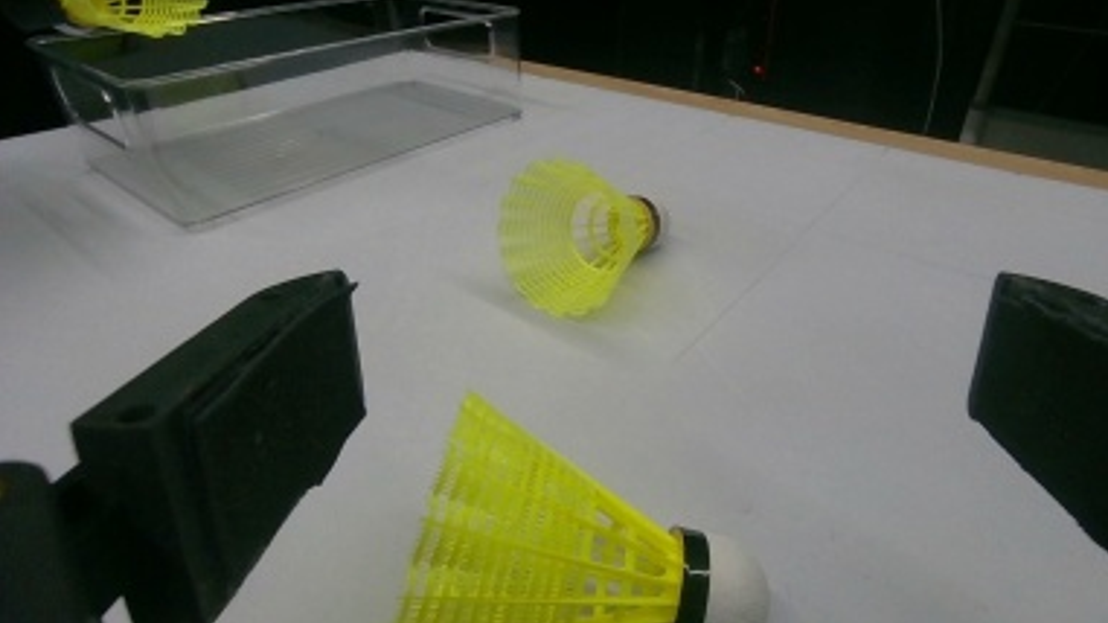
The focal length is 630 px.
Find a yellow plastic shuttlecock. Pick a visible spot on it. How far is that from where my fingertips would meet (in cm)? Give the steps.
Where the fingertips would meet: at (658, 297), depth ≈ 11.0 cm
Yellow plastic shuttlecock: at (577, 228), depth ≈ 30.0 cm
Ahead = object depth − fingertip depth = 30.0 − 11.0 = 19.0 cm
Right of the fingertips ≈ -2.3 cm
Down from the fingertips ≈ -2.7 cm
Straight-line distance = √(ahead² + right² + down²) = √(19.0² + (-2.3)² + (-2.7)²) = 19.3 cm
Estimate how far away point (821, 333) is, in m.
0.257
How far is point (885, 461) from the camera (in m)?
0.200
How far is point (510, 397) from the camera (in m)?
0.224
